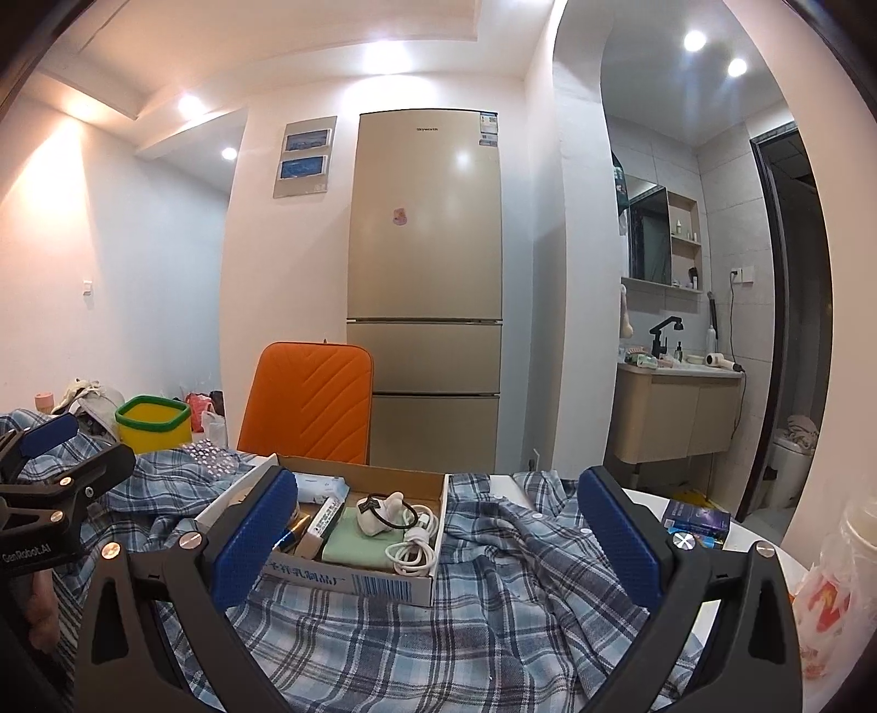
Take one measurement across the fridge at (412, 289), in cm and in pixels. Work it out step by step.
Real span ≈ 51.1 cm
Edge pixels: (348, 288), (502, 292)
Span in the image = √((502 - 348)² + (292 - 288)²) = 154 px
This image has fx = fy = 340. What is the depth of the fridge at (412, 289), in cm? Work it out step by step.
Depth = focal length · real span / span in the image = 340 · 51.1 / 154 = 112.8 cm
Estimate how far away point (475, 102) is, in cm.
142.3
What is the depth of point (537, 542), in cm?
28.1
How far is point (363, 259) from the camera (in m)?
1.061
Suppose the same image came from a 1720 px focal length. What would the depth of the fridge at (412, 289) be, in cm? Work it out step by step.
Depth = focal length · real span / span in the image = 1720 · 51.1 / 154 = 570.7 cm
